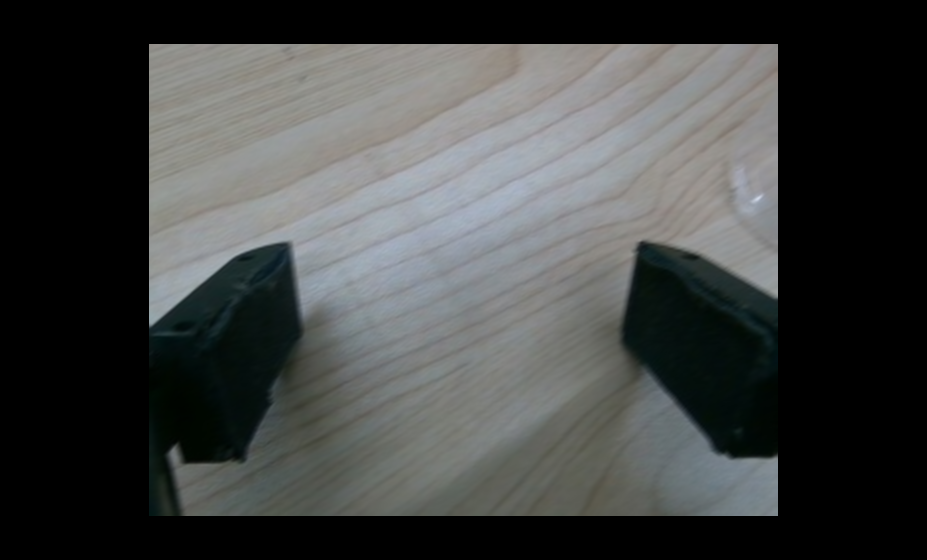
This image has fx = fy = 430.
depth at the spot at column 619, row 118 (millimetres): 135
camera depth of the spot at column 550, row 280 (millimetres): 109
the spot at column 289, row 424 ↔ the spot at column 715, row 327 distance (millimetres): 84
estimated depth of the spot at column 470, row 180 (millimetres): 121
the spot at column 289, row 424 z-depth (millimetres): 90
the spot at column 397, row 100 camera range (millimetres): 132
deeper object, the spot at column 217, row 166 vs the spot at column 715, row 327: spot at column 217, row 166
